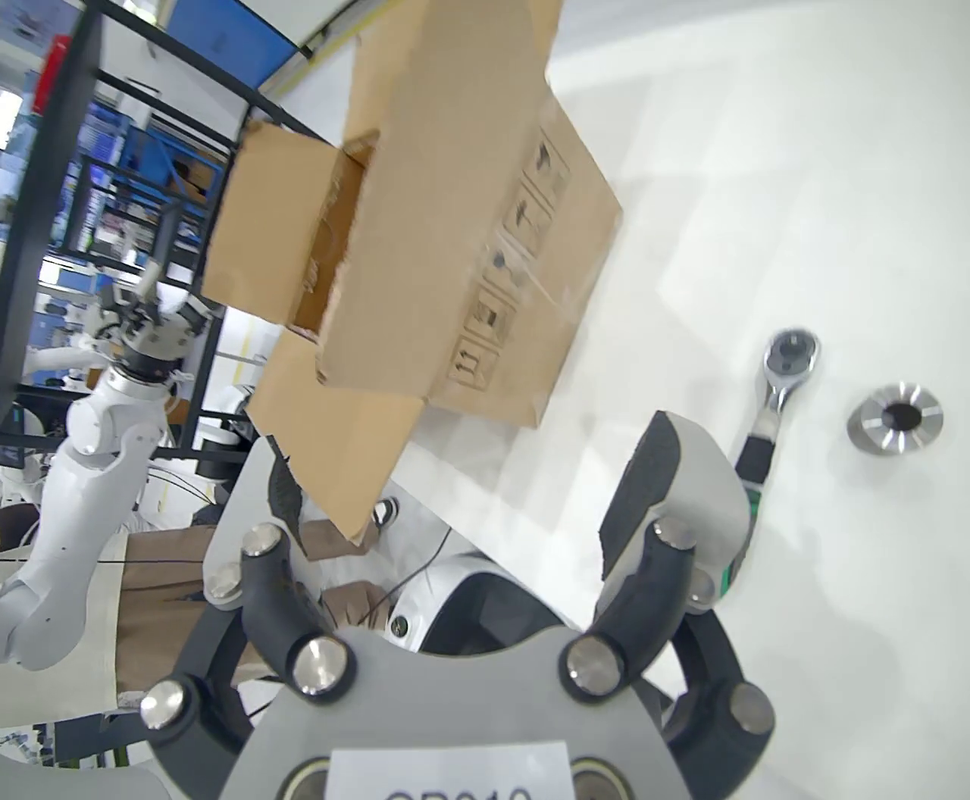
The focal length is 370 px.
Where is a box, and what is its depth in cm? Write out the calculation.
Position in the image: (486, 217)
Opposite edges: (342, 531), (543, 75)
Apparent size = √((543 − 342)² + (531 − 75)²) = 498 px
True size ≈ 34.8 cm
Depth = focal length × true size / apparent size = 370 × 34.8 / 498 = 25.9 cm
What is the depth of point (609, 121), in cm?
38.7
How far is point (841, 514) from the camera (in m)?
0.227
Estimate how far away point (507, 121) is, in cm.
22.3
